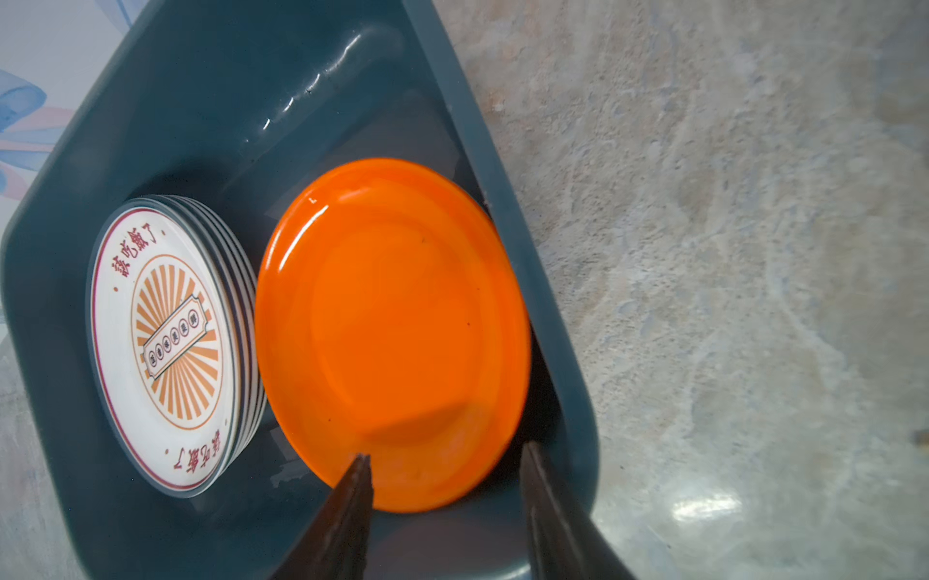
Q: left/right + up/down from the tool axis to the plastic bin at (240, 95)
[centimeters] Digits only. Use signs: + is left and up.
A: (11.9, 9.8)
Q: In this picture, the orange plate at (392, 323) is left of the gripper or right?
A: left
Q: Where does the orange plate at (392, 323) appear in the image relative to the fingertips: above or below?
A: above
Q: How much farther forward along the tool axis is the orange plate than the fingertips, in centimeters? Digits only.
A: 7.1
